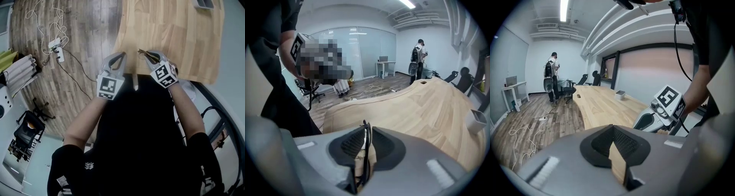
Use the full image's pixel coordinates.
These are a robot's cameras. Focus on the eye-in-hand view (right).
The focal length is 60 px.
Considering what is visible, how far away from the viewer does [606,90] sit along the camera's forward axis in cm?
107.6

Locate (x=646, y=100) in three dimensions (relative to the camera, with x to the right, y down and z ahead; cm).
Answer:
(68.4, 6.5, 105.6)

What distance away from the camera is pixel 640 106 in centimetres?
56.7

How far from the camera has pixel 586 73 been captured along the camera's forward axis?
2.657 m

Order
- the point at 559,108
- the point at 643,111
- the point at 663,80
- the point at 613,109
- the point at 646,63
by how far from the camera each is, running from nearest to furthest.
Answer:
the point at 643,111
the point at 613,109
the point at 663,80
the point at 646,63
the point at 559,108

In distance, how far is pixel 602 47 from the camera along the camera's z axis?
165.3 centimetres

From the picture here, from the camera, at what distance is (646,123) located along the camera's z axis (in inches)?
7.45

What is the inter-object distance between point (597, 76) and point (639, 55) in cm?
113.5

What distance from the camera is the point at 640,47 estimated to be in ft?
3.159

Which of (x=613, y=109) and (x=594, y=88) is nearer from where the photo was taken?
(x=613, y=109)

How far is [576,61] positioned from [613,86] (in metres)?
2.592

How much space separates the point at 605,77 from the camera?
242.5cm

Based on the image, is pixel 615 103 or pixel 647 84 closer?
pixel 615 103

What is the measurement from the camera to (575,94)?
599 mm

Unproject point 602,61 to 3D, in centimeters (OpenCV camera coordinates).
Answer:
(-42.4, -154.3, 223.3)

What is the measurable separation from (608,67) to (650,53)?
1623 mm

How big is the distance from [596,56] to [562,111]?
235.2 cm
